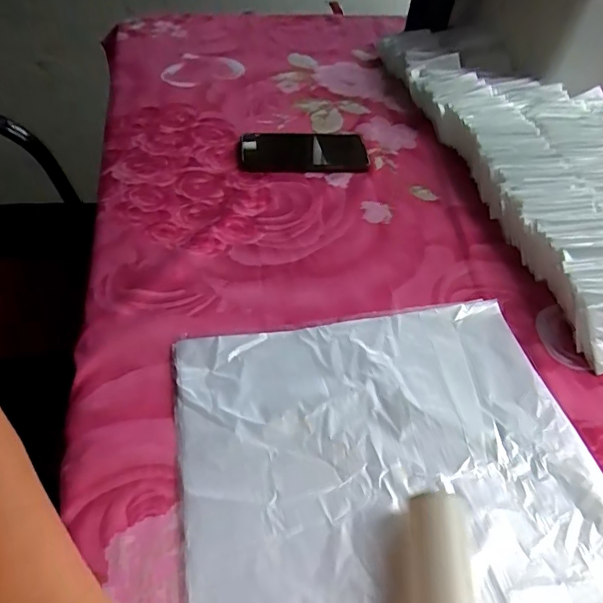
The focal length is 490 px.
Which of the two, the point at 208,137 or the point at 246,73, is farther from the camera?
the point at 246,73

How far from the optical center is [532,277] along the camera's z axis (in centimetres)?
51.1

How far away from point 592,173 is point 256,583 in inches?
21.48

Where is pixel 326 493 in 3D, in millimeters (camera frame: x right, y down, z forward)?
(18, 138, 349)

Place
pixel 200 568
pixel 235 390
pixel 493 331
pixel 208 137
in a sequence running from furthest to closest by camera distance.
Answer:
pixel 208 137, pixel 493 331, pixel 235 390, pixel 200 568

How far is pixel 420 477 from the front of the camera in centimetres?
35.9

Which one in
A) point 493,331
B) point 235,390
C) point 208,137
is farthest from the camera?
point 208,137

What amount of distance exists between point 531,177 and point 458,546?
16.15 inches

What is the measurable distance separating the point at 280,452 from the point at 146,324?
6.64 inches

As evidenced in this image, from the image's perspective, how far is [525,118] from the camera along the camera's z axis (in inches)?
24.44

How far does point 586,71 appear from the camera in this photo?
68.5 centimetres

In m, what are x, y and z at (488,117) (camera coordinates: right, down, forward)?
(0.237, -0.233, 0.616)

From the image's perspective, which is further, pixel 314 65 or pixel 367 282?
pixel 314 65

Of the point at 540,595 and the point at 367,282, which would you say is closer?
the point at 540,595

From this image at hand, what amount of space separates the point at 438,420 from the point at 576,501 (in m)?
0.109

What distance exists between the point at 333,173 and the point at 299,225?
0.352 feet

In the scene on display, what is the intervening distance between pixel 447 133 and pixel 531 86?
0.154 metres

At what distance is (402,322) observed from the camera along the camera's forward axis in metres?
0.454

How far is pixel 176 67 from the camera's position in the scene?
735mm

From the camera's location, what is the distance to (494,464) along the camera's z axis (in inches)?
14.55

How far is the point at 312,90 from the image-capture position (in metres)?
0.718

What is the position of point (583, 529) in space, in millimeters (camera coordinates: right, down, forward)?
(198, 160, 341)

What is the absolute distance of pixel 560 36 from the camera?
67.1cm
